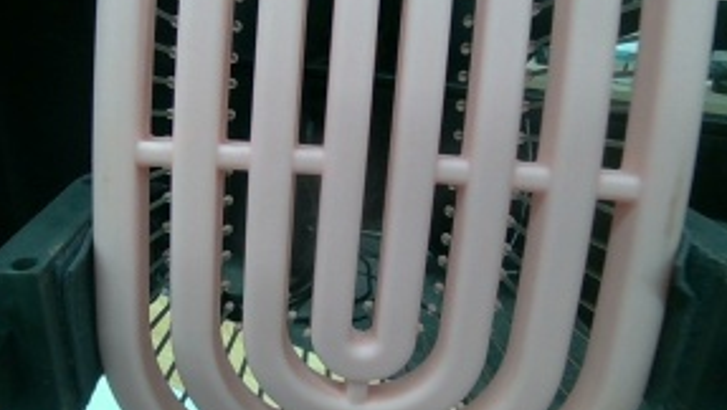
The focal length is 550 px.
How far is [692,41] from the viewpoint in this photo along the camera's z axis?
0.226ft

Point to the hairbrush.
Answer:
[398,175]

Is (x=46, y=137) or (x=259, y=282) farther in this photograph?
(x=46, y=137)

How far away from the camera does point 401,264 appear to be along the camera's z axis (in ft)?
0.233

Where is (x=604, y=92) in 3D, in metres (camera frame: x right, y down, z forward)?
(0.029, -0.014, 0.069)

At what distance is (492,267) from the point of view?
0.237 feet

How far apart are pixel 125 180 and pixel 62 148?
137.8 cm

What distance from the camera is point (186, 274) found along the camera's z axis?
0.072 metres

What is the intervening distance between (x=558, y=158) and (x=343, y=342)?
0.036m

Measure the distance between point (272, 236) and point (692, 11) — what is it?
57mm

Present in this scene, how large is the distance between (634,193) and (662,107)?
1.1cm

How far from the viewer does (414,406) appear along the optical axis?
0.076m

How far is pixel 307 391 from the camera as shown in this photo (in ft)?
0.248

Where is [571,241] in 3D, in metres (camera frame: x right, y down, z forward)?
(0.026, 0.005, 0.072)

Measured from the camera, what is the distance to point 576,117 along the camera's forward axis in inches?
2.72

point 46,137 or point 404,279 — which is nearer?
point 404,279

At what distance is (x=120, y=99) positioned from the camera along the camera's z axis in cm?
6.8

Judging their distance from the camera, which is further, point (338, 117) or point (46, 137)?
point (46, 137)
